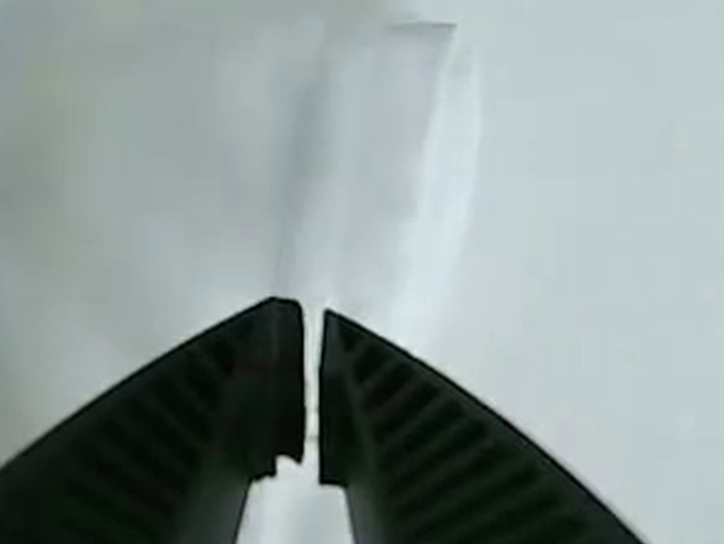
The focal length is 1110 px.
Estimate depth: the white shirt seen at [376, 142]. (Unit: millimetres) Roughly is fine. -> Roughly 206 mm.
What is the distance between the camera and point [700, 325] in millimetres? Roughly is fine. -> Roughly 209 mm.
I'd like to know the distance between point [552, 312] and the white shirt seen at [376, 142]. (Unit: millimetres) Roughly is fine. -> Roughly 45 mm.
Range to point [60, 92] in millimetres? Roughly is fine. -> Roughly 202 mm.
